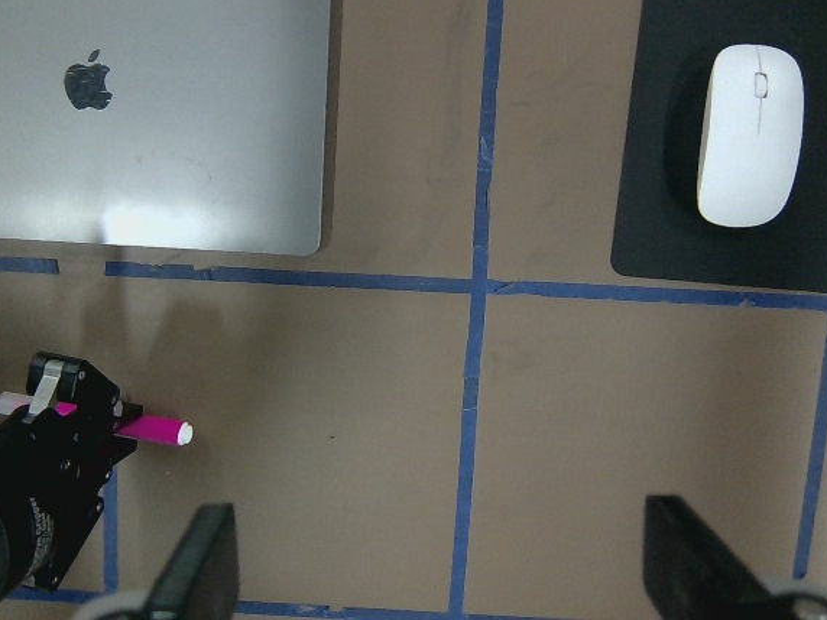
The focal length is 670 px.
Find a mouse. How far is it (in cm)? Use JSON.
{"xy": [753, 106], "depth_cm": 40.4}
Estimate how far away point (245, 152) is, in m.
0.432
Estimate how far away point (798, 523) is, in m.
0.463
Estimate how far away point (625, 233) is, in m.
0.439
